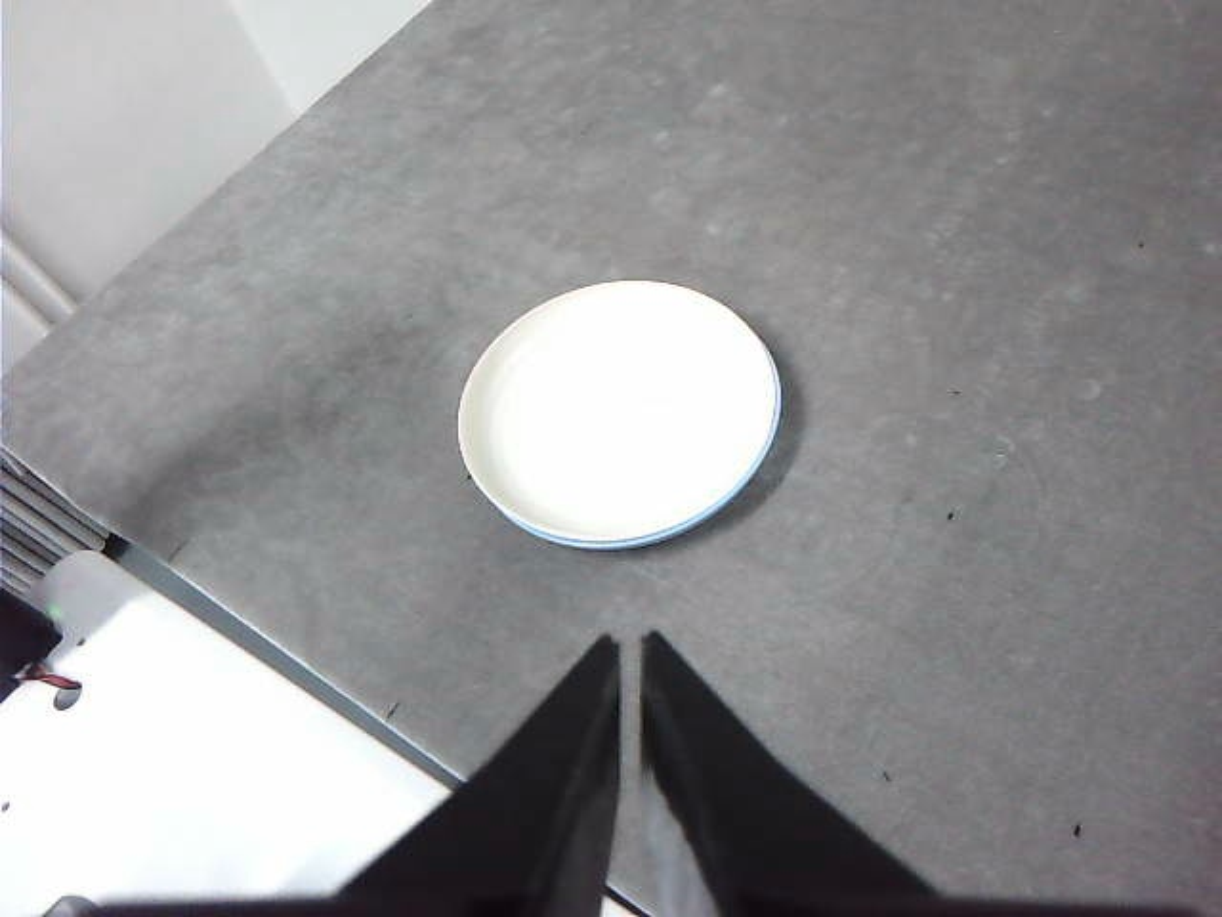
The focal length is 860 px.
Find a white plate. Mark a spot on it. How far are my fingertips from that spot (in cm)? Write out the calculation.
Where the fingertips would meet: at (633, 662), depth: about 12.3 cm
White plate: at (615, 409), depth: about 56.0 cm
Forward = object depth - fingertip depth = 56.0 - 12.3 = 43.7 cm
Right of the fingertips: about -0.8 cm
Down from the fingertips: about -6.0 cm
Distance = sqrt(forward^2 + right^2 + down^2) = sqrt(43.7^2 + (-0.8)^2 + (-6.0)^2) = 44.1 cm
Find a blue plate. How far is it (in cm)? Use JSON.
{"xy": [764, 436], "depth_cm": 50.3}
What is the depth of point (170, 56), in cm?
138.2
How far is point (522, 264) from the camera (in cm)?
68.6
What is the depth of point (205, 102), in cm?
145.9
